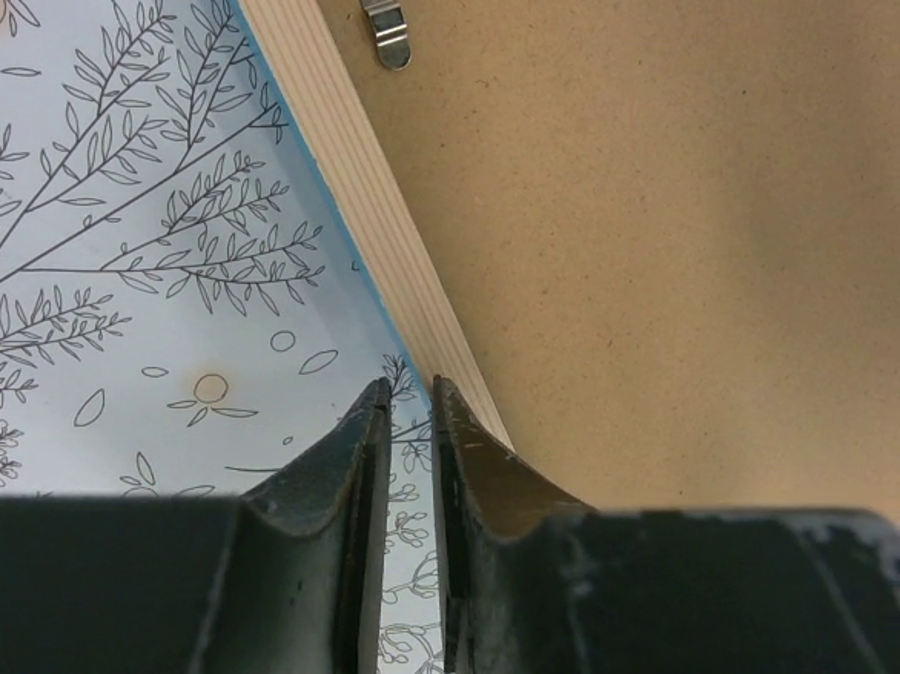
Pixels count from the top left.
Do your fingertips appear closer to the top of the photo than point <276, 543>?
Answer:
Yes
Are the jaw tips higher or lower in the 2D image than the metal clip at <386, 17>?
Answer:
Lower
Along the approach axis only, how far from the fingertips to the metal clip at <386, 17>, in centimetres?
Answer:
5.6
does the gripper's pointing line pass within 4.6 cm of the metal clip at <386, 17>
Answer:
No
